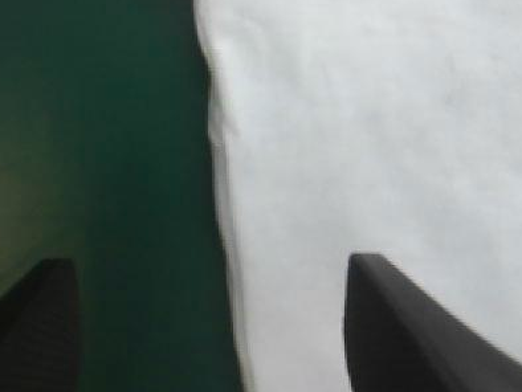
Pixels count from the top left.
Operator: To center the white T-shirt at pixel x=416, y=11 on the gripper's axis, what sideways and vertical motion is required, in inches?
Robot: You'd move 1.9 in to the right and 1.7 in up.
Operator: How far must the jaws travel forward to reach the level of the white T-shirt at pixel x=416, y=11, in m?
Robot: About 0.057 m along the axis.
